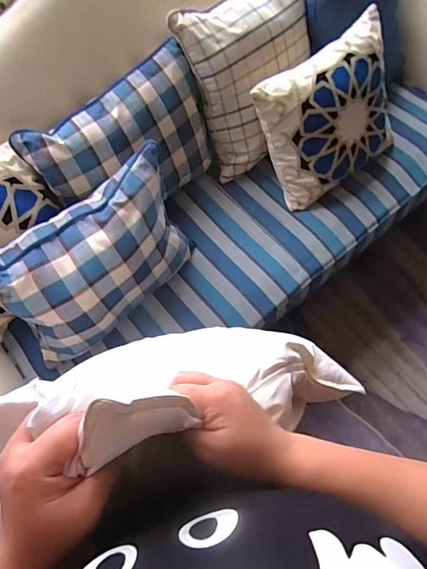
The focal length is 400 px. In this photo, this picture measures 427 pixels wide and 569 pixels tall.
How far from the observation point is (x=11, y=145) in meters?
0.912

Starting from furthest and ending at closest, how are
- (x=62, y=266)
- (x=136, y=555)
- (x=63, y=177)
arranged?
(x=63, y=177)
(x=62, y=266)
(x=136, y=555)

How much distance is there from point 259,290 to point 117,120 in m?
0.570

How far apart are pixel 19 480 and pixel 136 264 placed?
27.23 inches

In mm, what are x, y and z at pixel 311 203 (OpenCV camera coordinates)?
(294, -242, 1211)

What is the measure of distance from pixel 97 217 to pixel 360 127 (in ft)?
2.506

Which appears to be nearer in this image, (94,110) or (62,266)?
(62,266)

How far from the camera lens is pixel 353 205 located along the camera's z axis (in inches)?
48.58

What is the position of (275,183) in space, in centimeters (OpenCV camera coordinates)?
(19.2, -31.5, 126.1)

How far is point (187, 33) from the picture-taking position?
97.0cm

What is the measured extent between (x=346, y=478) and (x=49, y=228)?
79.3cm

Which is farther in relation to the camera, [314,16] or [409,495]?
[314,16]

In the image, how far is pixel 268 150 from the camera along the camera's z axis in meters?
1.175

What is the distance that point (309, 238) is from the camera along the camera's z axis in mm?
1199

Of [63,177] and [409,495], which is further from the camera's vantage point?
[63,177]

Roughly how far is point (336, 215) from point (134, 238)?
645 mm

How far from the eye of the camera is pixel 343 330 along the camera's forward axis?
1.572 meters

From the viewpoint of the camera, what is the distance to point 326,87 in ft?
3.390

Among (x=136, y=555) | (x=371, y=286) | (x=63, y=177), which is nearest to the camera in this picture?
(x=136, y=555)

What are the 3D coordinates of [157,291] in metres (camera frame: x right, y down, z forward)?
(-0.158, 0.020, 1.110)

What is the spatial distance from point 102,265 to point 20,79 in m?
0.558

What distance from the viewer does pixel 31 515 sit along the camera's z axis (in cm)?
25.5

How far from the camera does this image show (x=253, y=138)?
1.160 metres
